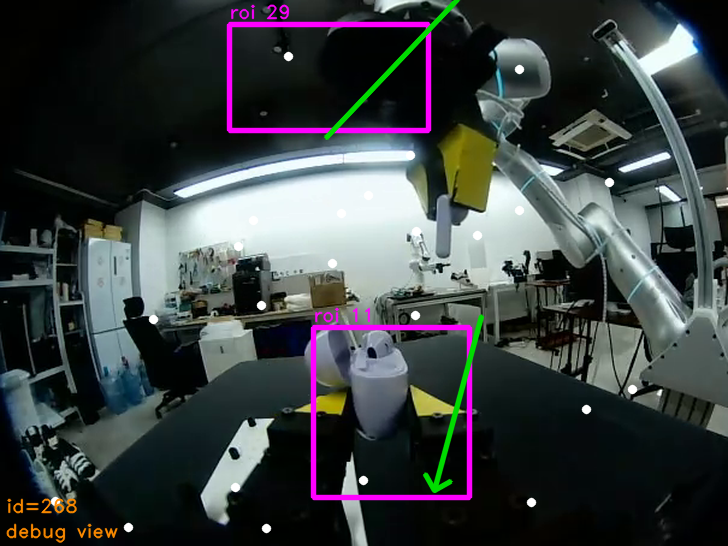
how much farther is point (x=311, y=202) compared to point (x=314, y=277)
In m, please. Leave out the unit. 0.6
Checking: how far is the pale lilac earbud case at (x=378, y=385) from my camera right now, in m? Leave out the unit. 0.1
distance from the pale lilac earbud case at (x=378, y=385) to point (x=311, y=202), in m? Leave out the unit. 3.3
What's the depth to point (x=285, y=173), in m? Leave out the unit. 3.2
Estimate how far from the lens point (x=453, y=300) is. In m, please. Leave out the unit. 2.3
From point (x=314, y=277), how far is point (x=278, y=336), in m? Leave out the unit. 0.8
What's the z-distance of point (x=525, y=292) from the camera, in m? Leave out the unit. 3.1
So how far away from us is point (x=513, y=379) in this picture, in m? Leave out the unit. 0.3
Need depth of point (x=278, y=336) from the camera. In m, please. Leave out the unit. 2.7
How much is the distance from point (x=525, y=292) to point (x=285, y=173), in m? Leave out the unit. 3.8
